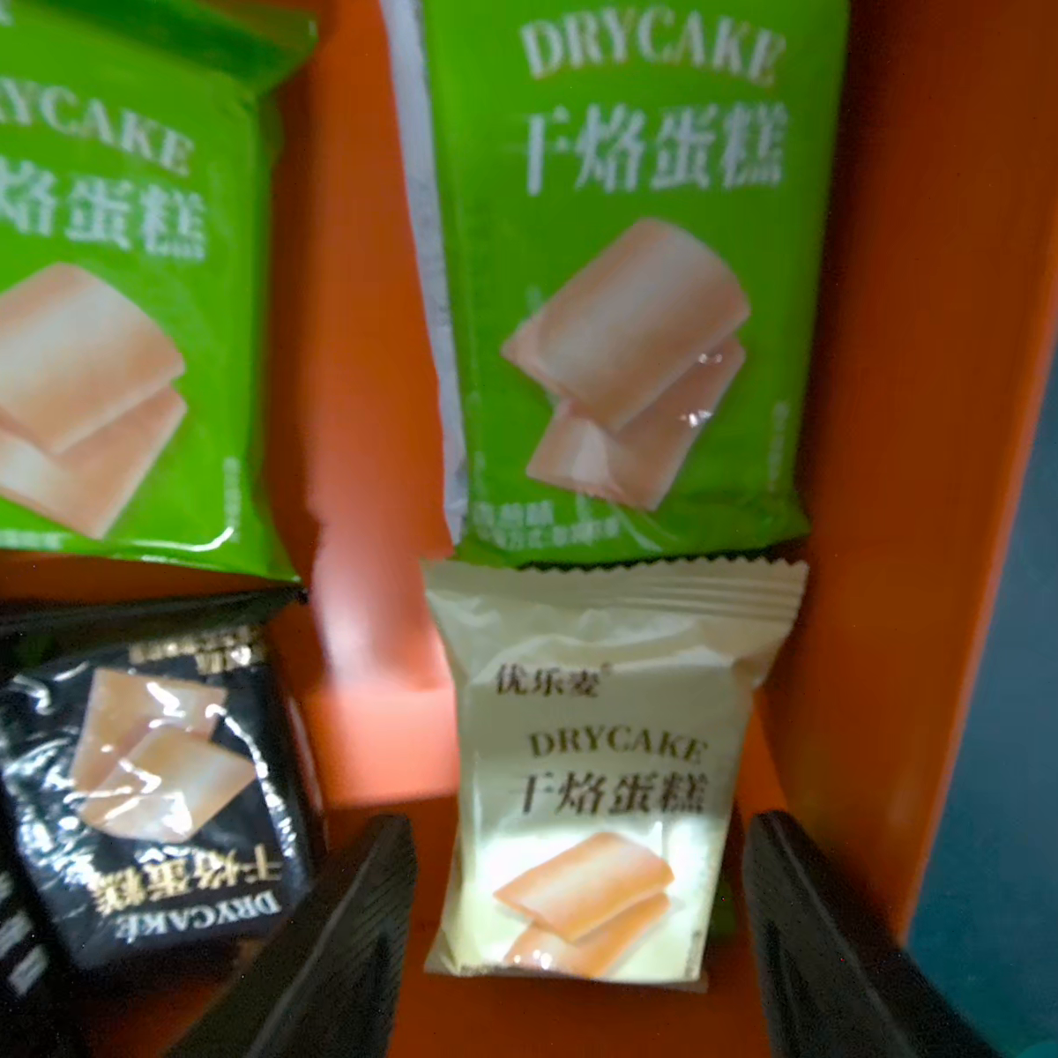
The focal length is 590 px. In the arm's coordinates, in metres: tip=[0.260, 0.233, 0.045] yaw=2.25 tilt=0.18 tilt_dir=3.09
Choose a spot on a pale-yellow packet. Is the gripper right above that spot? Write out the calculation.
Pale-yellow packet: pixel (595, 778)
Going straight down, the gripper lands at: (585, 849)
Gap right in the picture ~ 0.001 m
Gap up in the picture ~ 0.012 m
Picture right, in the arm's axes = (cos(yaw), sin(yaw)) = (cos(2.25), sin(2.25)) = (-0.628, 0.778)
Picture up, in the arm's axes = (-sin(yaw), cos(yaw)) = (-0.778, -0.628)
Move = gap right * picture right + gap up * picture up = 0.001 * (-0.628, 0.778) + 0.012 * (-0.778, -0.628) = (-0.010, -0.007) m
Goal = tip + move = (0.260, 0.233) + (-0.010, -0.007) = (0.250, 0.226) m
Length of the move = sqrt((-0.010)**2 + (-0.007)**2) = 0.012 m
Lined up (within 0.02 m)? 0.012 < 0.02, so yes
